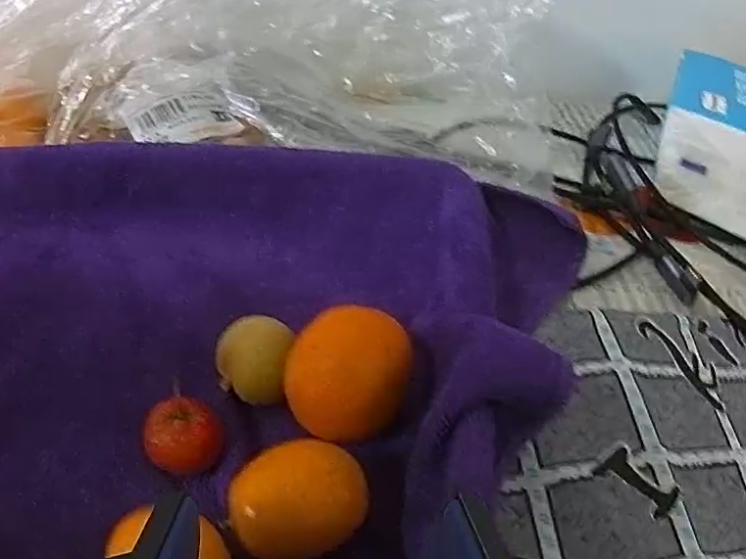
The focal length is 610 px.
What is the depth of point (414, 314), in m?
0.21
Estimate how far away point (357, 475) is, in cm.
15.2
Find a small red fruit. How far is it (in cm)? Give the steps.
Pixel: (184, 434)
Opposite edges: (142, 437), (224, 437)
Size in the image = 224 - 142 = 82 px
Actual size ≈ 2.4 cm
Depth = focal length * actual size / size in the image = 610 * 2.4 / 82 = 17.9 cm
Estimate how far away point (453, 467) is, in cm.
14.7
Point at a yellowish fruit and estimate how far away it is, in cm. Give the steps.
Pixel: (253, 358)
Opposite edges: (244, 402), (260, 316)
Size in the image = sqrt((260 - 244)^2 + (402 - 316)^2) = 87 px
Actual size ≈ 2.7 cm
Depth = focal length * actual size / size in the image = 610 * 2.7 / 87 = 18.9 cm
